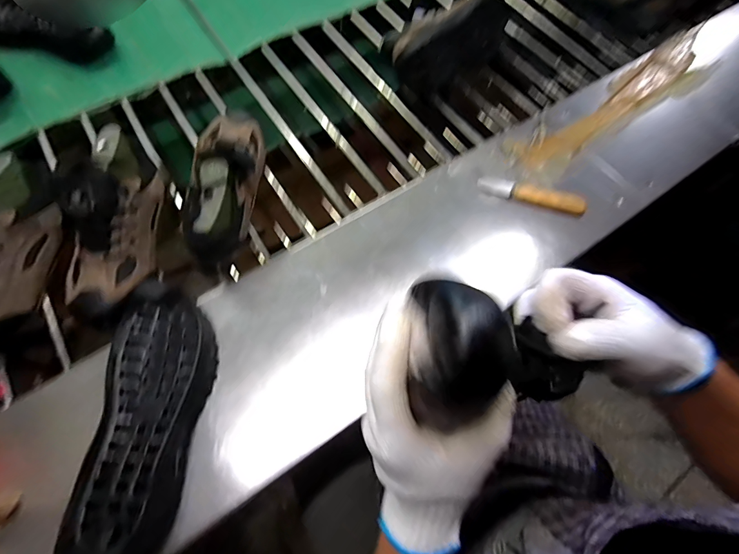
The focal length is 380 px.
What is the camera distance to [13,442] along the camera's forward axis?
0.468 m

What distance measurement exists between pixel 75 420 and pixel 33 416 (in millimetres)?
44

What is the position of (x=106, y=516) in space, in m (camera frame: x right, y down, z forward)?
(-0.248, 0.227, 0.364)

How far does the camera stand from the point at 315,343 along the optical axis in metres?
0.476

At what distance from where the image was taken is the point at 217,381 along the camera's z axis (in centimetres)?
44.9

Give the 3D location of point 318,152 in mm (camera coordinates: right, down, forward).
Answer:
(-143, -349, 1070)

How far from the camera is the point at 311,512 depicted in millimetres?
539

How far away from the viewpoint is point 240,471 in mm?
408

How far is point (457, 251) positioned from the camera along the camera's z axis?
54.0 centimetres

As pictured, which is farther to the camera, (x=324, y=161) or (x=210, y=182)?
(x=324, y=161)

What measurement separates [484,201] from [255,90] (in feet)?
1.530

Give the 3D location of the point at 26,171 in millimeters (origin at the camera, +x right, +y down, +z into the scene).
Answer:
(-443, -137, 506)

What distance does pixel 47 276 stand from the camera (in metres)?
0.509

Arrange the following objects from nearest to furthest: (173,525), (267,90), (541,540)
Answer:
(541,540) → (173,525) → (267,90)

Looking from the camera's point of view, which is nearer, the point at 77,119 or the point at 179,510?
the point at 179,510

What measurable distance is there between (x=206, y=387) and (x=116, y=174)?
291mm

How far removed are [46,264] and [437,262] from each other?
0.516 meters

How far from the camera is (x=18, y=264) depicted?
48.0 cm

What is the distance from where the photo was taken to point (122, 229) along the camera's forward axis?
0.485m

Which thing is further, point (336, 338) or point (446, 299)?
point (336, 338)

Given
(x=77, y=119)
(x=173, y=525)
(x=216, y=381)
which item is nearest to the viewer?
(x=173, y=525)

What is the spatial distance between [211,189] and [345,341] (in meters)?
0.250

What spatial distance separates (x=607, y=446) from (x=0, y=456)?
1340 mm
